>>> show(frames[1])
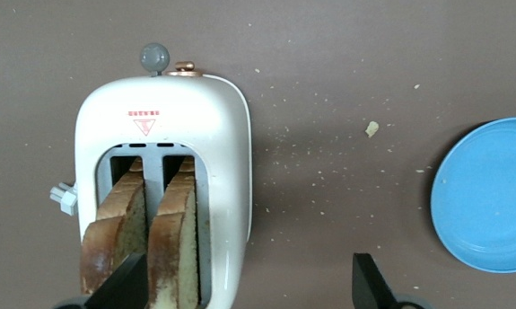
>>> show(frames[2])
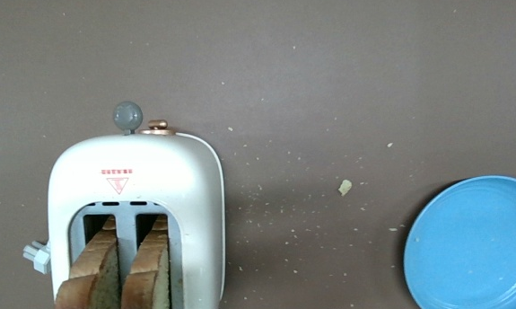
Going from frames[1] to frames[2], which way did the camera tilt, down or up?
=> Up
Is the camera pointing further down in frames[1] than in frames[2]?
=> Yes
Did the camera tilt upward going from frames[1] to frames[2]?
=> Yes
